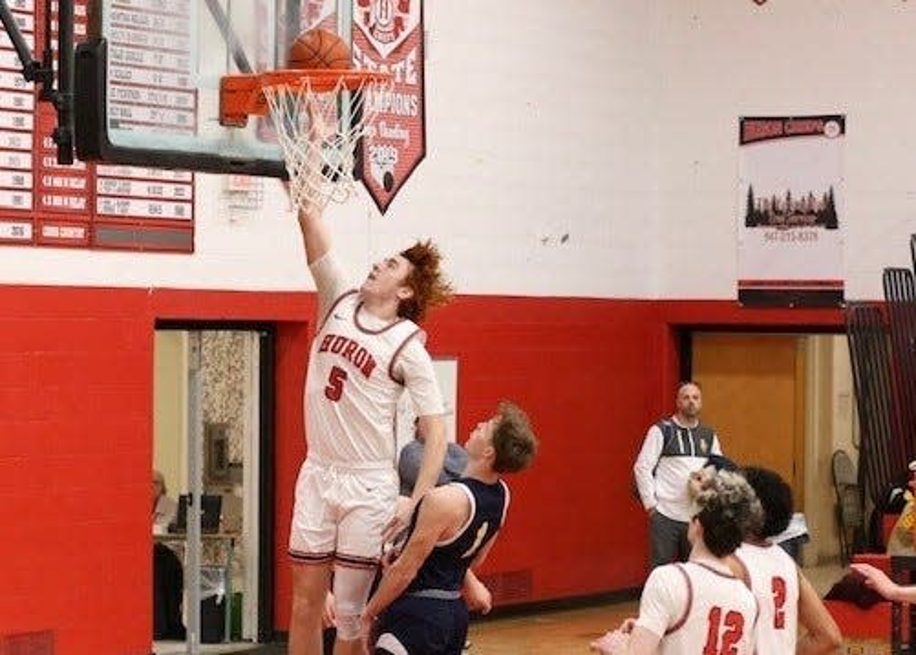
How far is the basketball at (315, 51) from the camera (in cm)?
896.9
